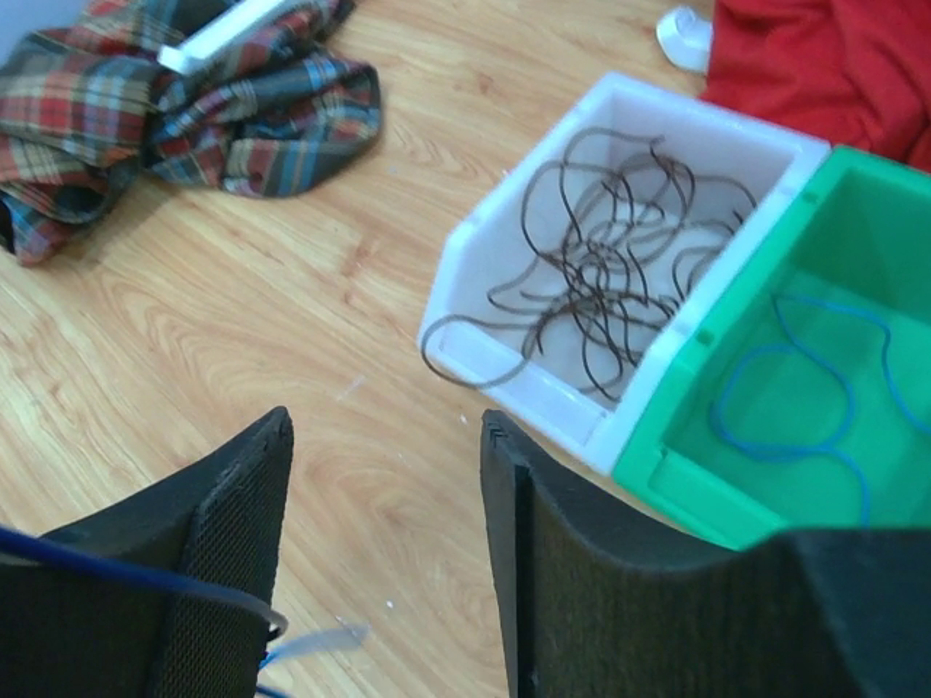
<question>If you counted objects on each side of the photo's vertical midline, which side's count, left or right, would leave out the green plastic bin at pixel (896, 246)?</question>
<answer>left</answer>
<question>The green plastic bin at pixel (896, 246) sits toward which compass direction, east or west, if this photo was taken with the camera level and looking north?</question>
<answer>east</answer>
